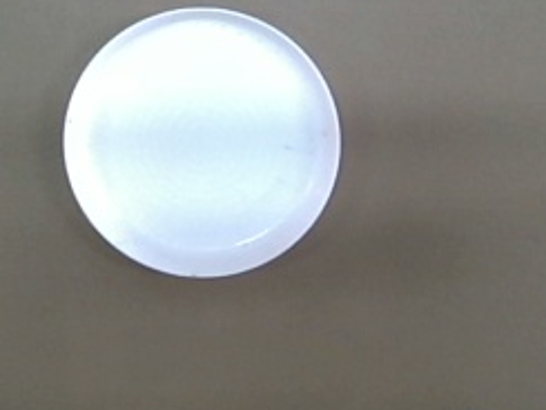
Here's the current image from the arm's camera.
Query: For my lab report, what is the width of the plate located at [201, 116]? Reply in plain English.
Result: Probably around 18.4 cm.
Query: At what distance from the camera does the plate located at [201, 116] appear? Reply in plain English.
Result: Maybe 59.2 cm.
